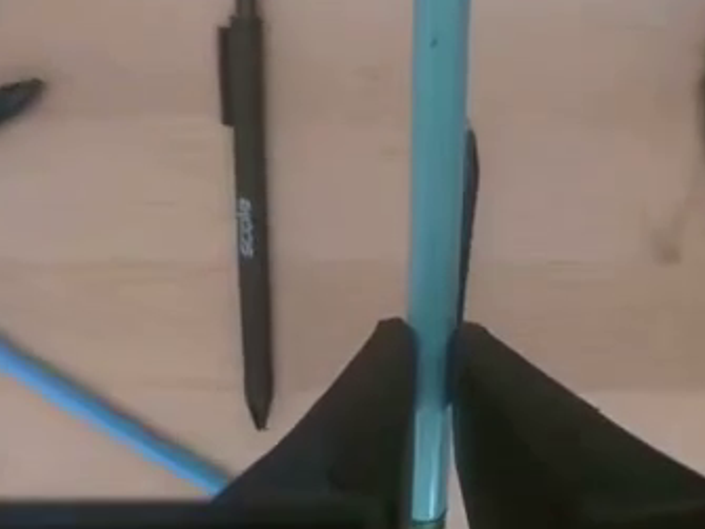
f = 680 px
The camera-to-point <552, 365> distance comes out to 23.9 cm.
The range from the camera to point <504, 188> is 22.1 cm.
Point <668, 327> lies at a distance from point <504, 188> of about 7.7 cm.
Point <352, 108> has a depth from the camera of 21.6 cm.
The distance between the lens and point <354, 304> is 23.5 cm.
